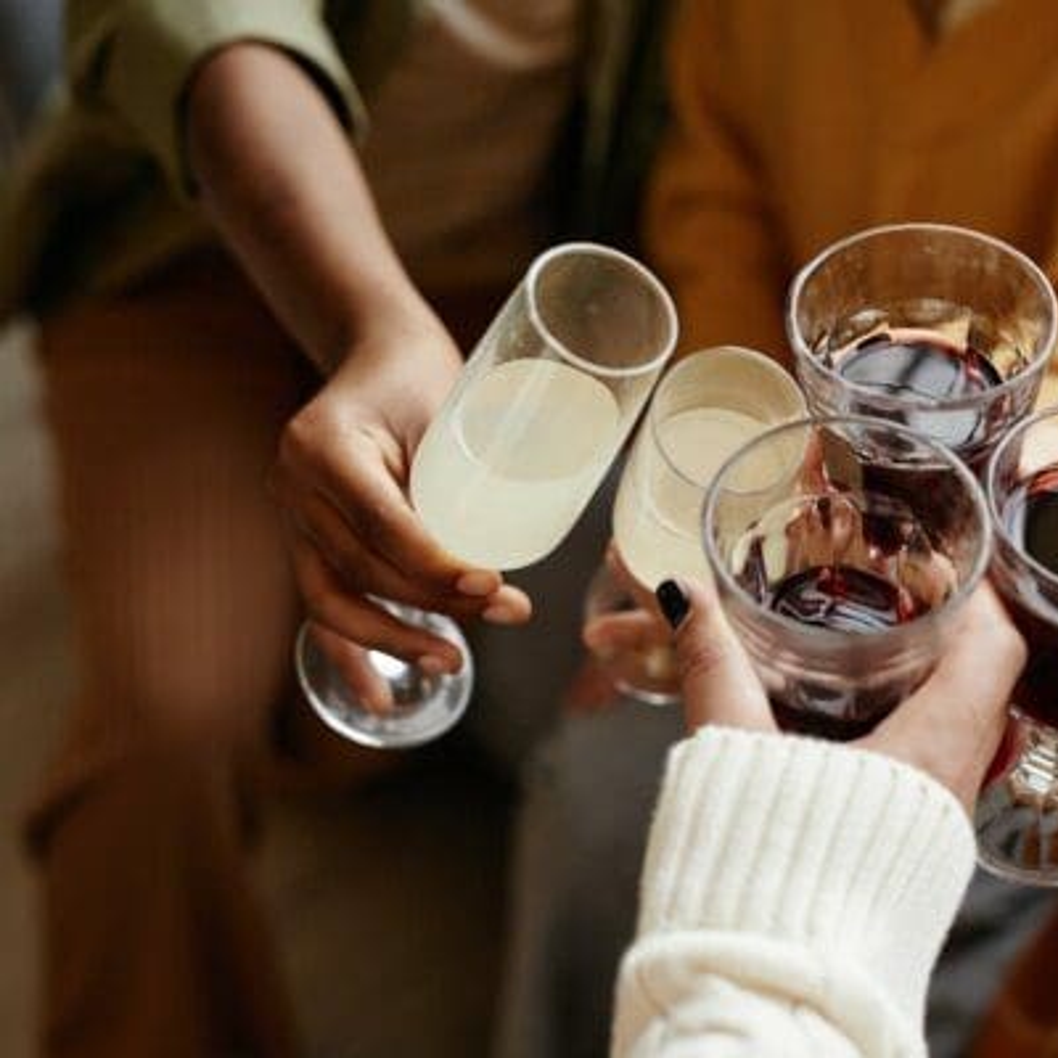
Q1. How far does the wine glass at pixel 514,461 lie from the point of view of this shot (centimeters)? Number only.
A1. 89.1

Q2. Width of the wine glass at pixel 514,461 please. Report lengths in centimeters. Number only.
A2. 5.4

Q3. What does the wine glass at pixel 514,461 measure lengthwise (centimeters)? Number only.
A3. 17.2

